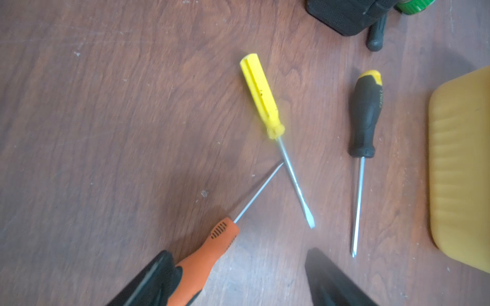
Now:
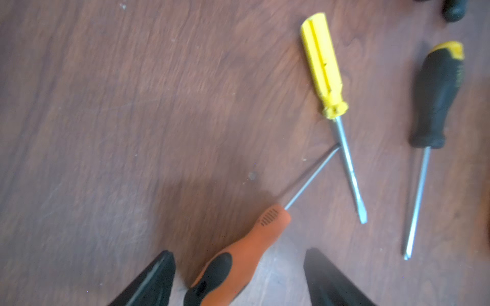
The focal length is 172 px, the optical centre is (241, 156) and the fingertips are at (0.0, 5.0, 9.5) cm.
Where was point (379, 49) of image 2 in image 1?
[315, 76]
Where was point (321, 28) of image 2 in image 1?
[255, 65]
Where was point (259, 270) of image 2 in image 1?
[215, 280]
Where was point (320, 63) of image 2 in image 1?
[257, 93]
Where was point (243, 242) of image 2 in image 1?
[194, 255]
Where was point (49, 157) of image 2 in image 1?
[4, 192]
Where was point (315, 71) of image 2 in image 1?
[255, 100]
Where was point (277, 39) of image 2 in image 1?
[222, 73]
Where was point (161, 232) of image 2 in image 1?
[118, 253]
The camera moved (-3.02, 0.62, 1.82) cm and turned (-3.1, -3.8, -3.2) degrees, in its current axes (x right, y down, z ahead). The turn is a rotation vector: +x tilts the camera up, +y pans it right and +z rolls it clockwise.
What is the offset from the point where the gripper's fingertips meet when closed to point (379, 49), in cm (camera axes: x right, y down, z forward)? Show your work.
Match in image 1: (315, 76)
Lens distortion: small
With the camera's turn undone = (315, 76) rotated by (3.1, 3.8, 3.2) degrees = (336, 66)
Disparity in x = 336 - 379 = -43 px
Pixels from centre = 336 - 241 = 95 px
Depth = (focal length * move right - pixels from centre * move ahead) / disparity = (172 * (-3.02) - 95 * 1.82) / (-43) = (-519.44 - 172.9) / (-43) = -692.34 / (-43) = 16.1 cm
Right of the camera ≈ 13.0 cm
Down from the camera ≈ -9.4 cm
From the fingertips = (right, down, depth) - fingertips = (13.0, -9.4, 16.1) - (0.0, 5.0, 9.5) = (13.0, -14.4, 6.6) cm
Between the fingers? no
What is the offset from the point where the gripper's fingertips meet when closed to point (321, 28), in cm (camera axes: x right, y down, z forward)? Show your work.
Match in image 1: (255, 65)
Lens distortion: small
With the camera's turn undone = (255, 65) rotated by (3.1, 3.8, 3.2) degrees = (273, 53)
Disparity in x = 273 - 321 = -48 px
Pixels from centre = 273 - 241 = 32 px
Depth = (focal length * move right - pixels from centre * move ahead) / disparity = (172 * (-3.02) - 32 * 1.82) / (-48) = (-519.44 - 58.24) / (-48) = -577.68 / (-48) = 12.0 cm
Right of the camera ≈ 5.6 cm
Down from the camera ≈ -8.4 cm
From the fingertips = (right, down, depth) - fingertips = (5.6, -8.4, 12.0) - (0.0, 5.0, 9.5) = (5.6, -13.4, 2.5) cm
Between the fingers? no
